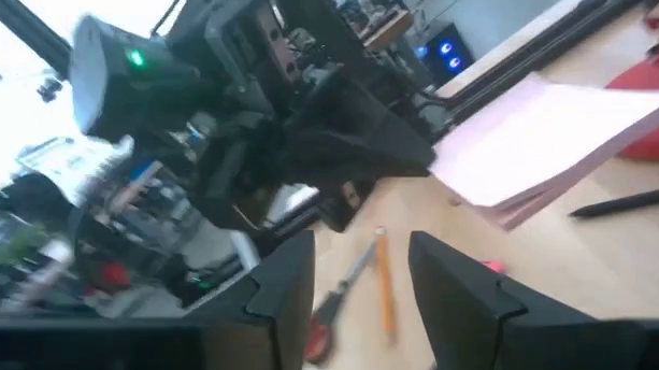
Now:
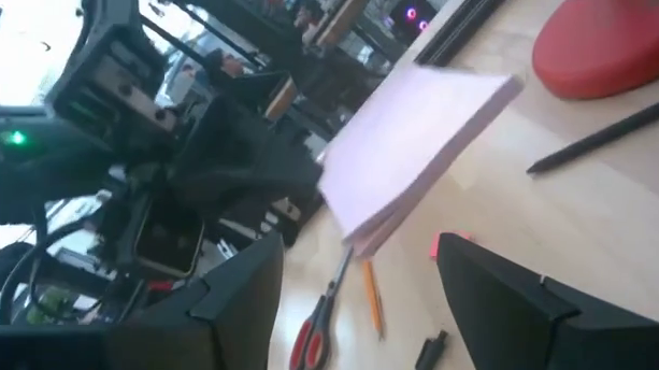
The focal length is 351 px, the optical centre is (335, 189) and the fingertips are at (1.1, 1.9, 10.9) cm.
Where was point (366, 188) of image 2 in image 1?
[495, 179]
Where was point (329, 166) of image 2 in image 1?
[443, 154]
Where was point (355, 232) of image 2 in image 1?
[494, 207]
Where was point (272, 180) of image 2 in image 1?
[382, 153]
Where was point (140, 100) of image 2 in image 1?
[281, 48]
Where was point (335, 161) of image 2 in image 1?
[451, 152]
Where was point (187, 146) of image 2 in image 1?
[307, 103]
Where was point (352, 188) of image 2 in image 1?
[475, 178]
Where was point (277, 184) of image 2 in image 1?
[386, 158]
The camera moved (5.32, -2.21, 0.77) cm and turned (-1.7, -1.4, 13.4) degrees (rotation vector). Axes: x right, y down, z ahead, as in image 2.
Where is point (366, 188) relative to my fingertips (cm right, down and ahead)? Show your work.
Match in image 1: (495, 179)
Lens distortion: small
Without the rotation = (495, 179) rotated by (1.7, 1.4, -13.4) degrees = (498, 130)
Parallax in x = 498 - 366 = 132 px
Pixels from centre = 498 - 335 = 163 px
Depth = (focal length * move right - pixels from centre * move ahead) / parallax = (351 * 5.32 - 163 * 0.77) / 132 = (1867.32 - 125.51) / 132 = 1741.81 / 132 = 13.2 cm
Right of the camera = (x - centre x) * depth / focal length = (366 - 335) * 13.2 / 351 = 1.2 cm
Down from the camera = (y - centre y) * depth / focal length = (188 - 189) * 13.2 / 351 = 0.0 cm
Offset = (right, down, depth) - fingertips = (1.2, 0.0, 13.2) - (1.1, 1.9, 10.9) = (0.1, -1.9, 2.3) cm
Would the fingertips close on that exact spot? no
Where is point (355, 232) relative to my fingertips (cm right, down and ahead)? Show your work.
Match in image 1: (494, 207)
Lens distortion: small
Without the rotation = (494, 207) rotated by (1.7, 1.4, -13.4) degrees = (503, 158)
Parallax in x = 503 - 355 = 148 px
Pixels from centre = 503 - 335 = 168 px
Depth = (focal length * move right - pixels from centre * move ahead) / parallax = (351 * 5.32 - 168 * 0.77) / 148 = (1867.32 - 129.36) / 148 = 1737.96 / 148 = 11.7 cm
Right of the camera = (x - centre x) * depth / focal length = (355 - 335) * 11.7 / 351 = 0.7 cm
Down from the camera = (y - centre y) * depth / focal length = (232 - 189) * 11.7 / 351 = 1.4 cm
Offset = (right, down, depth) - fingertips = (0.7, 1.4, 11.7) - (1.1, 1.9, 10.9) = (-0.4, -0.5, 0.8) cm
Would the fingertips close on that exact spot? maybe
